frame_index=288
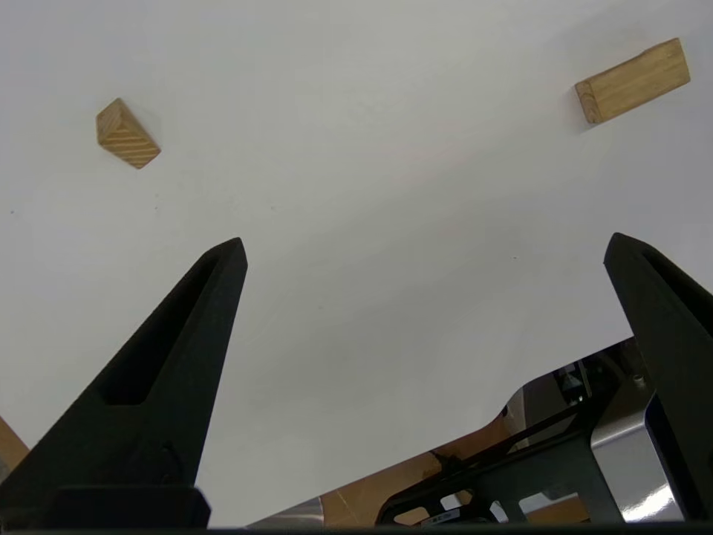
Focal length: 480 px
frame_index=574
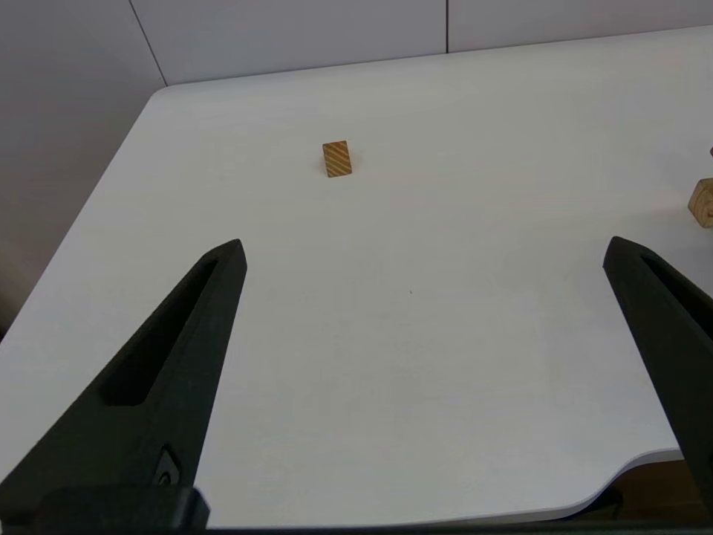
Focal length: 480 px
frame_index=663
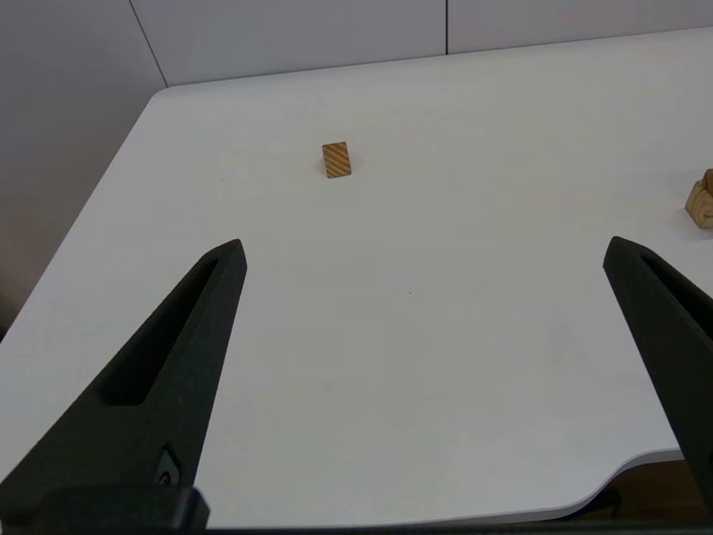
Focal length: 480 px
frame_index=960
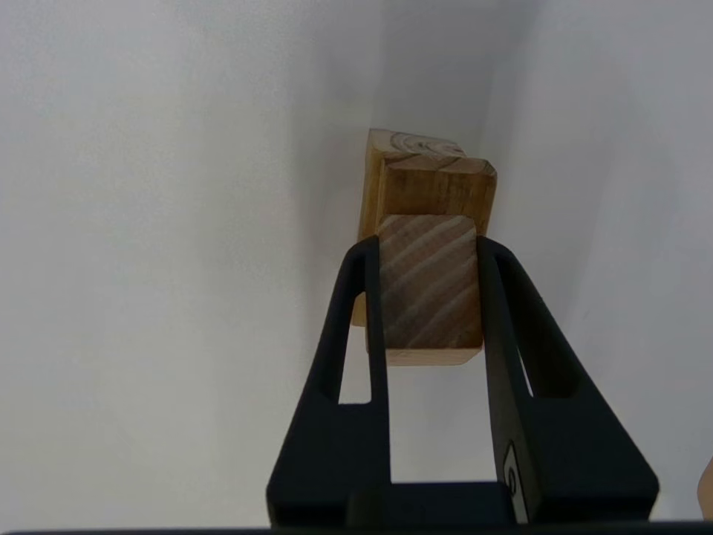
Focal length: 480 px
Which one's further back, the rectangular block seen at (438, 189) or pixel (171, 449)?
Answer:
Pixel (171, 449).
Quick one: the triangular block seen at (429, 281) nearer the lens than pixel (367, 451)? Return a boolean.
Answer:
False
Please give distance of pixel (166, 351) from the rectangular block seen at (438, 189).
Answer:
140 millimetres.
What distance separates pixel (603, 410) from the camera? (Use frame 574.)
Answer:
280 millimetres.
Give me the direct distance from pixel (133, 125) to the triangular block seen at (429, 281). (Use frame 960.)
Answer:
110 millimetres.
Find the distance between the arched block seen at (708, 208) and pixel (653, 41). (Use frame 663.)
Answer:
383 millimetres.
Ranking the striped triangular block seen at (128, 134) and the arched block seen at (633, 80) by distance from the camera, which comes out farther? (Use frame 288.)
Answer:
The striped triangular block.
